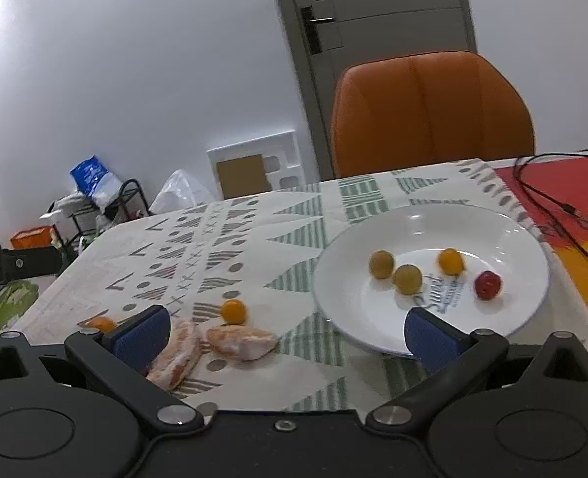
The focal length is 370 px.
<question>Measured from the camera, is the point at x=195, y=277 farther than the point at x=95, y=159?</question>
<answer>no</answer>
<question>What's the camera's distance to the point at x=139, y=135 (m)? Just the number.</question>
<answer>1.79</answer>
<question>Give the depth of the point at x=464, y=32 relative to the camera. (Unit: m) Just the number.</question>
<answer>1.38</answer>
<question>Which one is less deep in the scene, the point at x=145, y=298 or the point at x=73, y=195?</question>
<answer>point at x=145, y=298</answer>
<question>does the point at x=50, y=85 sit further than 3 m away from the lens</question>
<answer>no</answer>
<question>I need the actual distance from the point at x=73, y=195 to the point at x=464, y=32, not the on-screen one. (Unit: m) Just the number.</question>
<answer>2.23</answer>
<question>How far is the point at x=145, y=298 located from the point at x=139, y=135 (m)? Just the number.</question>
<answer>1.65</answer>
